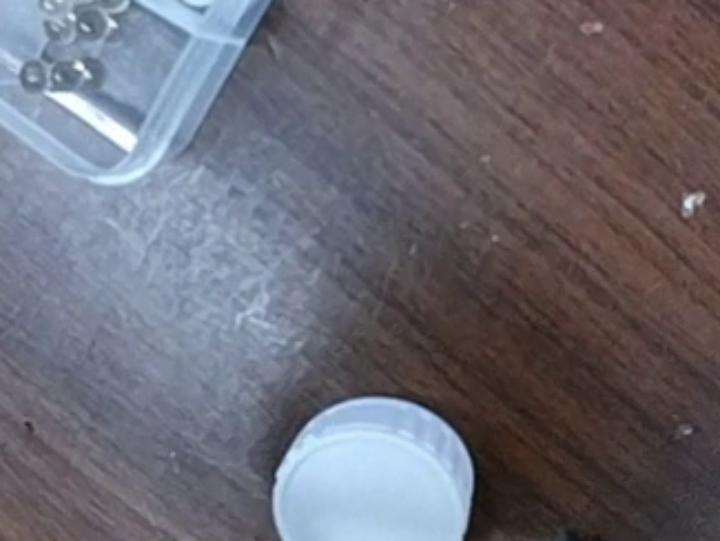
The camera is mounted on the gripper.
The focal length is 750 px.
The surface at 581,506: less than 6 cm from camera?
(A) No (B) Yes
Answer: (A)
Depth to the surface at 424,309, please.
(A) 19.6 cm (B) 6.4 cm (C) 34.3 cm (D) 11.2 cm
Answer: (D)
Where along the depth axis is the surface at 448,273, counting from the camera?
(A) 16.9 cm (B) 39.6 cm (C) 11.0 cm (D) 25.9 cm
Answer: (C)
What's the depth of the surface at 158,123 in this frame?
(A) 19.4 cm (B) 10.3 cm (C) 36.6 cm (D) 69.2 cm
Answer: (B)
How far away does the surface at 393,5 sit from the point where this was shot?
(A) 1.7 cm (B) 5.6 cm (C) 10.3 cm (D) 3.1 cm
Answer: (C)
